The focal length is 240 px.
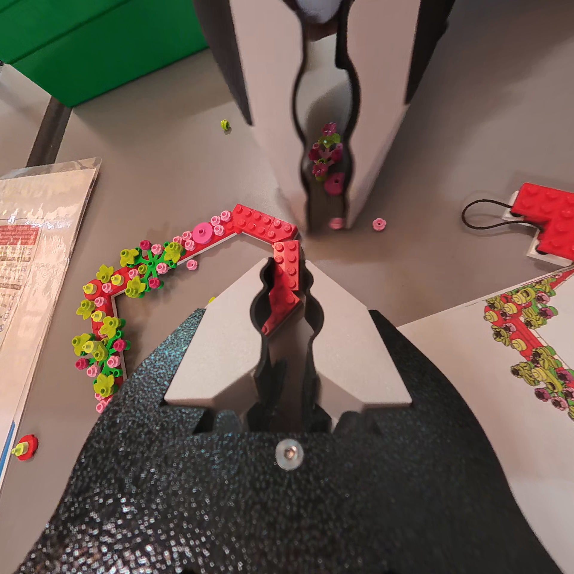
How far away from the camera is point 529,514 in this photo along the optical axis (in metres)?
0.097

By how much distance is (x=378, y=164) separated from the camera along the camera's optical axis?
0.121m

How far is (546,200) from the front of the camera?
11.9 centimetres

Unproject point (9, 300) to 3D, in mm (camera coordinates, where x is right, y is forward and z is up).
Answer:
(-255, 221, -12)

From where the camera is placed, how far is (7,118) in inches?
12.37

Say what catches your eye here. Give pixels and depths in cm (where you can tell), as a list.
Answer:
- clear plastic bag (37, 248)
- black cord (500, 224)
- open instruction booklet (465, 357): 11.9 cm
- green box (93, 46): 22.4 cm

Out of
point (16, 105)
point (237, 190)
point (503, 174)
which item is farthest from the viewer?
point (16, 105)

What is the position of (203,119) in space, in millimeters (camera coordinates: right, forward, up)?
(-74, 214, 149)

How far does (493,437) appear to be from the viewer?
0.108 metres

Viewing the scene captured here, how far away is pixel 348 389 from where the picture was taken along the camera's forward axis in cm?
6.6

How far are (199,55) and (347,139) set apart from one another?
0.234 meters

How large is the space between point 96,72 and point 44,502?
0.373 metres

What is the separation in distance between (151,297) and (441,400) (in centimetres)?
18.5

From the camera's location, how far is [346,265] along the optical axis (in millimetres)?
148

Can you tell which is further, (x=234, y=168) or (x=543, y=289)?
(x=234, y=168)

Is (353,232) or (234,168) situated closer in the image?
(353,232)

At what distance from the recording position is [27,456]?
6.70 inches

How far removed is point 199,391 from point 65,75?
36.2 cm
